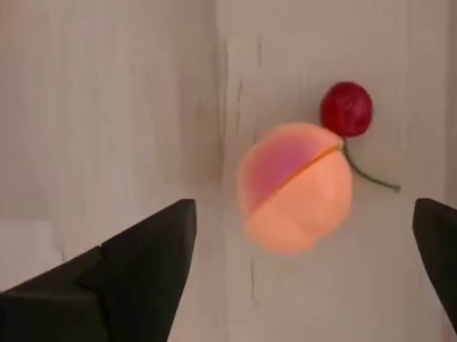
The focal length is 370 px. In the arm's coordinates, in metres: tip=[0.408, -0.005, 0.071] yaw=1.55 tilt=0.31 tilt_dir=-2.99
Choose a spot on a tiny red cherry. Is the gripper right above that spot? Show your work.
Tiny red cherry: at (348, 111)
Spot straight below the gripper: (308, 192)
Offset right in the picture: about 0.018 m
Offset up in the picture: about 0.032 m
Picture right, in the arm's axes = (cos(yaw), sin(yaw)) = (cos(1.55), sin(1.55)) = (0.021, 1.000)
Picture up, in the arm's axes = (-sin(yaw), cos(yaw)) = (-1.000, 0.021)
Move = offset right * picture right + offset up * picture up = 0.018 * (0.021, 1.000) + 0.032 * (-1.000, 0.021) = (-0.032, 0.019) m
Target = tip + move = (0.408, -0.005) + (-0.032, 0.019) = (0.376, 0.014) m
Distance to move = sqrt((-0.032)^2 + 0.019^2) = 0.037 m
Lined up (within 0.02 m)? 0.037 >= 0.02, so no
